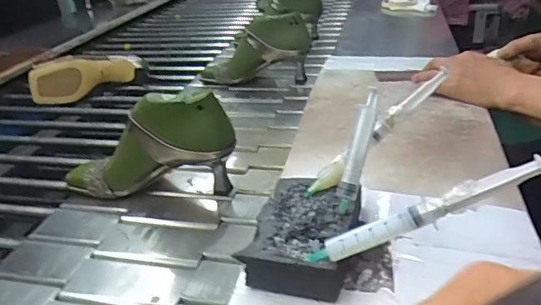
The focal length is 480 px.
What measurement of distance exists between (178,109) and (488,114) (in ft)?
1.377

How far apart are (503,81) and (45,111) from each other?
0.806m

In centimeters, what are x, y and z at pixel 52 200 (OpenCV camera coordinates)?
(-29.2, 6.4, 63.6)

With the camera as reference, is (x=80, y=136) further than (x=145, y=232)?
Yes

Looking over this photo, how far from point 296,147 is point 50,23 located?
1.667 metres

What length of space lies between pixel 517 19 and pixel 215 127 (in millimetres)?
2152

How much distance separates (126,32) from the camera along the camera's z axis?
150.2 centimetres

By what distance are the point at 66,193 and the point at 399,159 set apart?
43.8 cm

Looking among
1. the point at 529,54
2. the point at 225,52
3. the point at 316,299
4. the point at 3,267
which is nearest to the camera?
the point at 316,299

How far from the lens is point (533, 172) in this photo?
0.318m

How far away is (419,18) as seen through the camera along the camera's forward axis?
130.3cm

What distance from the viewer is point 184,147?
0.574 meters

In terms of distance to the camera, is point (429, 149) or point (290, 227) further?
point (429, 149)

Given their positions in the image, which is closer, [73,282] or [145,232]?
[73,282]

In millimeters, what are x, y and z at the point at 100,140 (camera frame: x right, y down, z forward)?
(-283, -20, 792)

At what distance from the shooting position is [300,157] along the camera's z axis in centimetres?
58.3

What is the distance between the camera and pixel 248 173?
65.7cm

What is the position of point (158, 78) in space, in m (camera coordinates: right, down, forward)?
(-0.249, -0.164, 1.061)

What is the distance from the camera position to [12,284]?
492 mm

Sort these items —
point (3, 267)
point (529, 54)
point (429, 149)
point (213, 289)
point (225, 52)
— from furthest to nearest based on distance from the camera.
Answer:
point (225, 52) → point (529, 54) → point (429, 149) → point (3, 267) → point (213, 289)

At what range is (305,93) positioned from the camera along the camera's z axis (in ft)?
3.135

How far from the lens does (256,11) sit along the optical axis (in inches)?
66.55

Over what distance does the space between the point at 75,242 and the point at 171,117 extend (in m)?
0.181
